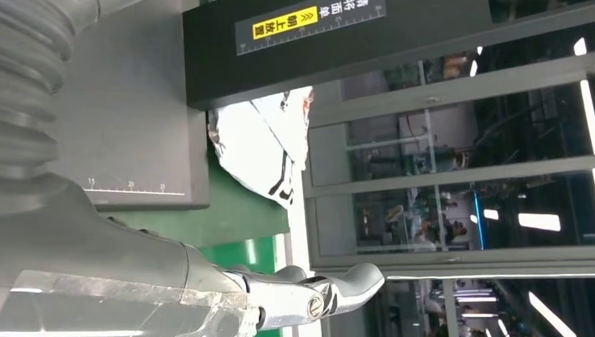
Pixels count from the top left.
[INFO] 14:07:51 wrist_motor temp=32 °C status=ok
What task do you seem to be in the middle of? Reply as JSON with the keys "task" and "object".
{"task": "handling or sorting packages", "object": "white plastic-wrapped parcel"}

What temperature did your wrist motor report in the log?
32 °C

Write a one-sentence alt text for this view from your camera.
A grey robot arm reaches past a green surface and a white package, with framed windows alongside.

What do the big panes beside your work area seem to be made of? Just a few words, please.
Glass, in grey frames

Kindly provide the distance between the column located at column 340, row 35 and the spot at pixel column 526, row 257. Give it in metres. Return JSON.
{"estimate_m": 2.301}

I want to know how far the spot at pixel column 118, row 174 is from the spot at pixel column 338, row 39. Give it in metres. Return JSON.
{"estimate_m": 0.306}

